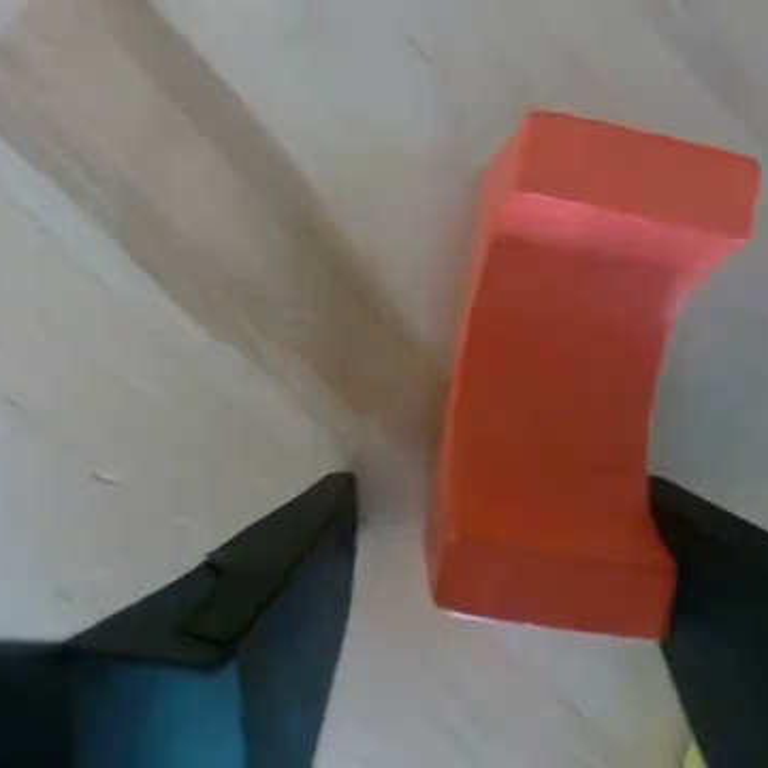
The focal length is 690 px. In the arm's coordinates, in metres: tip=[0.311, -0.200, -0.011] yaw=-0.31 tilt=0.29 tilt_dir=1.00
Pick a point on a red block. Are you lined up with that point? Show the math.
Red block: pixel (577, 385)
Spot straight below the gripper: (506, 510)
Gap right in the picture ≈ 0.007 m
Gap up in the picture ≈ 0.021 m
Picture right, in the arm's axes = (cos(yaw), sin(yaw)) = (cos(-0.31), sin(-0.31)) = (0.952, -0.305)
Picture up, in the arm's axes = (-sin(yaw), cos(yaw)) = (0.305, 0.952)
Move = gap right · picture right + gap up · picture up = 0.007 · (0.952, -0.305) + 0.021 · (0.305, 0.952) = (0.013, 0.018) m
Target = tip + move = (0.311, -0.200) + (0.013, 0.018) = (0.324, -0.182) m
Length of the move = √(0.013² + 0.018²) = 0.022 m
Lined up (within 0.02 m)? 0.022 ≥ 0.02, so no
